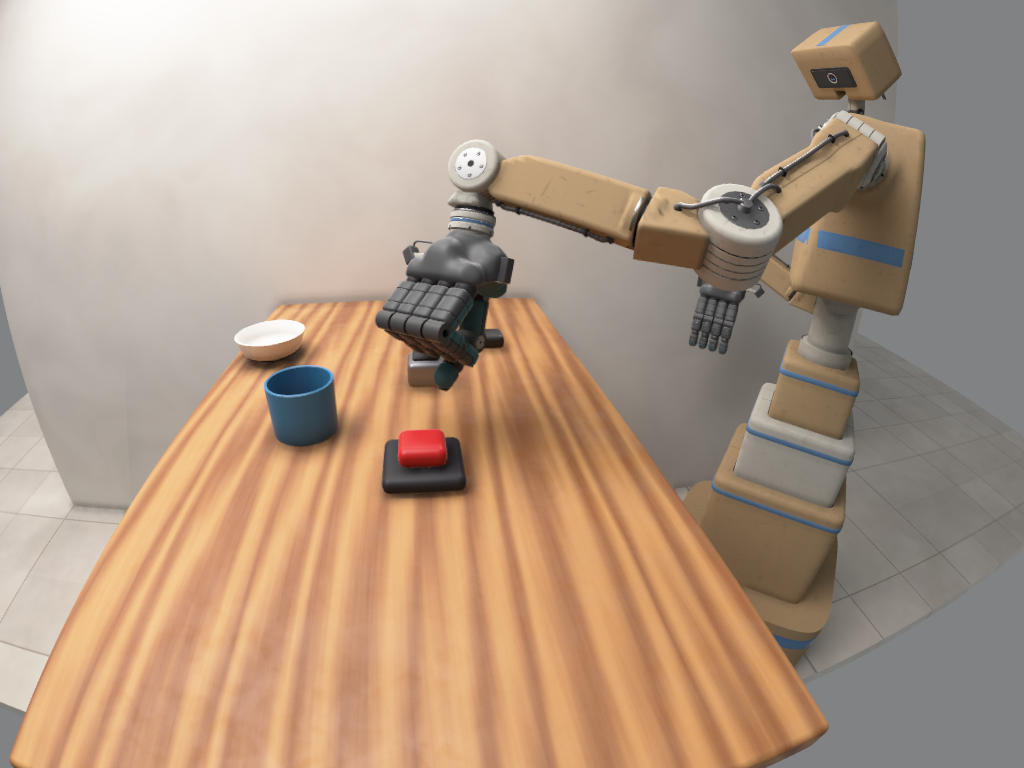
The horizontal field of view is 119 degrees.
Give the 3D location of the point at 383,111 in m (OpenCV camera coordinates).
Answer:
(-0.312, -0.662, 1.039)

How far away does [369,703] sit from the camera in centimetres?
31.4

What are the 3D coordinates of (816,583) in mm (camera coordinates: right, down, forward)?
(798, 523, 1043)

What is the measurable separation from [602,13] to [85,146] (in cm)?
144.2

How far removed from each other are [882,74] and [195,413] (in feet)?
4.45

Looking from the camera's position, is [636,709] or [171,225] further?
[171,225]

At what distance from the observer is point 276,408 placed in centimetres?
59.8

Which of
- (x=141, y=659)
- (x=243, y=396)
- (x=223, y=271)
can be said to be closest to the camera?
(x=141, y=659)

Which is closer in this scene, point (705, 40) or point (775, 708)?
point (775, 708)

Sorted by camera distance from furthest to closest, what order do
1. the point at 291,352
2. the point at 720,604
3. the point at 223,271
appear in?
the point at 223,271, the point at 291,352, the point at 720,604

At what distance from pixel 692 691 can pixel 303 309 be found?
1168mm

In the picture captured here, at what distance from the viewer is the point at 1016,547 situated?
1.25m

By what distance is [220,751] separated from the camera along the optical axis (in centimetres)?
24.8

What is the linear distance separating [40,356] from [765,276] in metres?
2.21

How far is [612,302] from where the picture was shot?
1.37 metres

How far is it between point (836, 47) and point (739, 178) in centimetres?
66.2

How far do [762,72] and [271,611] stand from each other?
1662 millimetres

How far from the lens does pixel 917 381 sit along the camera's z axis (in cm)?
287.9

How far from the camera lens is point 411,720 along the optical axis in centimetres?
30.5

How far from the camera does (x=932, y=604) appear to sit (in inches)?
43.70

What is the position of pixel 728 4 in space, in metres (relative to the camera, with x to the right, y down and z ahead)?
(0.620, -1.087, 1.015)

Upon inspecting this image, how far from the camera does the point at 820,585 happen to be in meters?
1.03

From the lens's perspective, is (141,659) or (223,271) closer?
(141,659)
